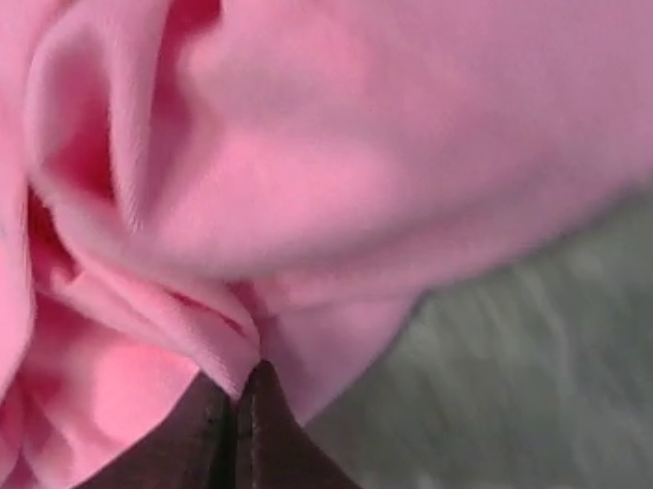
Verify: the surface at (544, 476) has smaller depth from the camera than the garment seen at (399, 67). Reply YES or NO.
NO
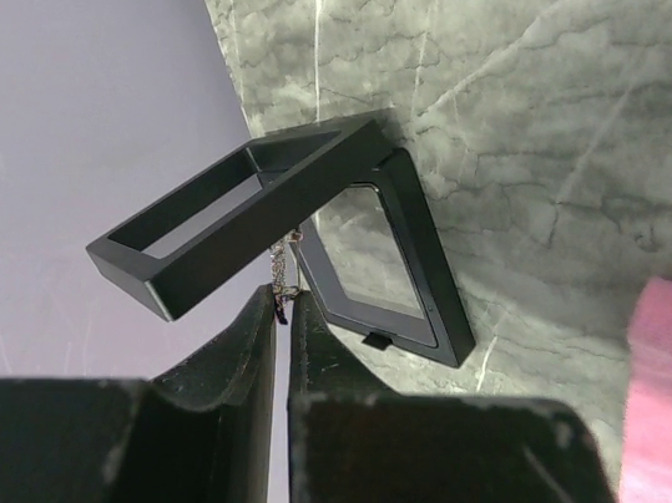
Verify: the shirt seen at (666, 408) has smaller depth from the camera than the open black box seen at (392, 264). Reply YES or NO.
YES
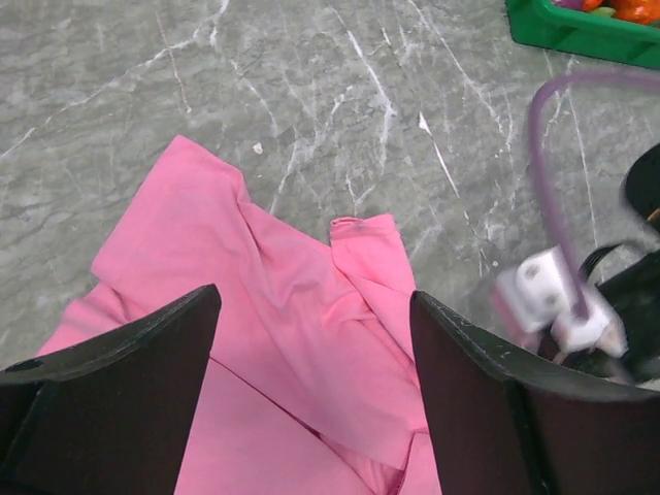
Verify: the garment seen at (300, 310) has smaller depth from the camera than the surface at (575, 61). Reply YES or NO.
YES
